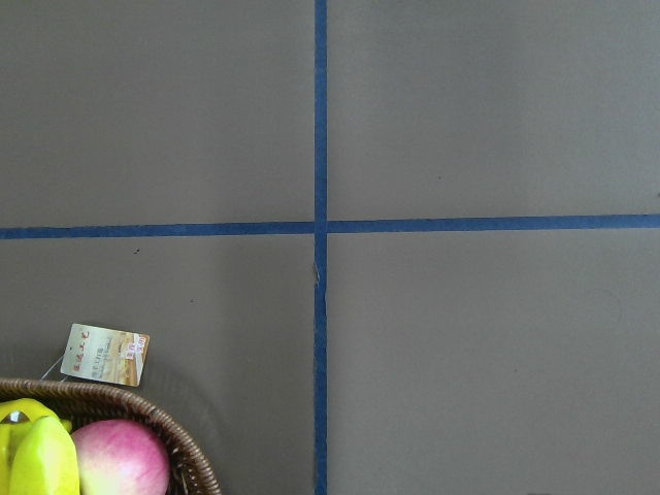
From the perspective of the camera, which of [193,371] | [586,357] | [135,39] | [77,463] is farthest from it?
[135,39]

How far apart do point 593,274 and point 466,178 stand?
119 mm

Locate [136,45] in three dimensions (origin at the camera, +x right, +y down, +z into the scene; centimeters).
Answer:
(-17.2, -17.7, 42.2)

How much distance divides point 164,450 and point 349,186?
0.817ft

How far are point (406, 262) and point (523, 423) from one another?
149mm

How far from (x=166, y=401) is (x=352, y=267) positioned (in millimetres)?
191

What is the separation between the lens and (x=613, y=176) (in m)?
0.36

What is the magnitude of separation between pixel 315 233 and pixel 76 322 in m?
0.22

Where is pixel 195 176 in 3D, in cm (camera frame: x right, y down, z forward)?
(-11.6, -5.9, 40.6)

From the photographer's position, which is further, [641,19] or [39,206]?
[39,206]

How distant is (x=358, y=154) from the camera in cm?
38.9

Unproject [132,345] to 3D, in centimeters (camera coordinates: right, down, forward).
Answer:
(-16.6, 8.4, 39.9)

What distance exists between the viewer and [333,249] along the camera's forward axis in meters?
0.39

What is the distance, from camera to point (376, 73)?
391 millimetres

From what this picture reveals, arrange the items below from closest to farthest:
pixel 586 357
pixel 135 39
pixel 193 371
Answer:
pixel 586 357, pixel 193 371, pixel 135 39

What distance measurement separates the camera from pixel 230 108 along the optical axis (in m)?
0.41

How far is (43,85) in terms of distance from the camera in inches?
16.99

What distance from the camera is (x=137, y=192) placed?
41.2 centimetres

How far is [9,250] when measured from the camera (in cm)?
42.5

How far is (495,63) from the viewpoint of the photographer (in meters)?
0.38

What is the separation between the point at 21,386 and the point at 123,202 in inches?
6.46

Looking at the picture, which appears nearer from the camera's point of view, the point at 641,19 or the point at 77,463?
the point at 77,463

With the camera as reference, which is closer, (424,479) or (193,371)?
(424,479)
